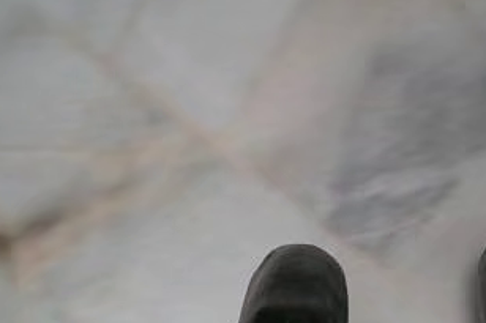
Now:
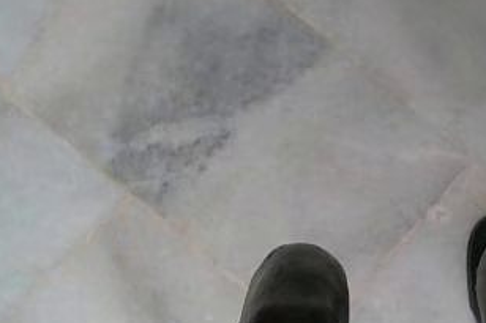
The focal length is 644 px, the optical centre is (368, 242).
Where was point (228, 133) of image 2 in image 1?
[451, 182]
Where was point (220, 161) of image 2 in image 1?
[444, 210]
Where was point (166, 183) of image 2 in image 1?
[388, 235]
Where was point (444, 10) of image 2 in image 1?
out of view
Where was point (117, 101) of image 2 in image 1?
[336, 153]
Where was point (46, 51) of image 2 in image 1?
[262, 105]
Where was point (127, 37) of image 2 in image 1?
[346, 88]
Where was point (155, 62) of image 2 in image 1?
[376, 112]
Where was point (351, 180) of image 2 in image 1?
out of view
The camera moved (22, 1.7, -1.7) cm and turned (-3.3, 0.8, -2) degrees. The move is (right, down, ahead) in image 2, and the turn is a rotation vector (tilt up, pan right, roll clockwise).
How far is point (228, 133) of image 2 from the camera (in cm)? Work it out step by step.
In image 1: (451, 182)
Lens distortion: small
With the camera's turn undone = (451, 182) rotated by (3.3, -0.8, 2) degrees = (445, 147)
Disparity in x = 445 - 228 = 217 px
Pixels from centre = 445 - 368 = 77 px
Depth = (focal length * move right - pixels from centre * move ahead) / disparity = (644 * 22 - 77 * (-1.7)) / 217 = (14168 - (-130.9)) / 217 = 14298.9 / 217 = 65.9 cm
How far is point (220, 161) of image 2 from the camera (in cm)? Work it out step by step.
In image 1: (444, 210)
Lens distortion: small
With the camera's turn undone = (444, 210) rotated by (3.3, -0.8, 2) degrees = (437, 175)
Disparity in x = 437 - 220 = 217 px
Pixels from centre = 437 - 368 = 69 px
Depth = (focal length * move right - pixels from centre * move ahead) / disparity = (644 * 22 - 69 * (-1.7)) / 217 = (14168 - (-117.3)) / 217 = 14285.3 / 217 = 65.8 cm
